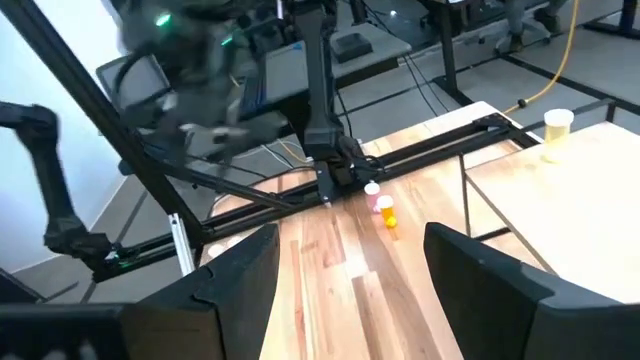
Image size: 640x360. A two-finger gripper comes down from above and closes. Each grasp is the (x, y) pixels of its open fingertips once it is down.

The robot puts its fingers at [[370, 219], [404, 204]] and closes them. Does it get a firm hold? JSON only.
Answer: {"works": true}

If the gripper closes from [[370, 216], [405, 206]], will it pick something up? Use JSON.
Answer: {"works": true}

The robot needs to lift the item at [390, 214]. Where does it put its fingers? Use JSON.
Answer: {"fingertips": [[375, 216], [400, 209]]}

